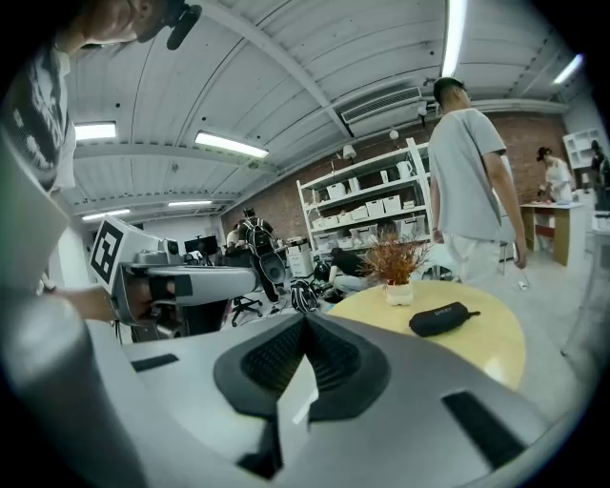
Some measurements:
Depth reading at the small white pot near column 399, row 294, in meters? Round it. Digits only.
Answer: 0.4
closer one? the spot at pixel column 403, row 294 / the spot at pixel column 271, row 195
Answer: spot at pixel column 403, row 294
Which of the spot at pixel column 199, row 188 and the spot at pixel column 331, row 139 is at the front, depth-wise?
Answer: spot at pixel column 331, row 139
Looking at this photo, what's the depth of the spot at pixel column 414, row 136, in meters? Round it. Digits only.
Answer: 1.9
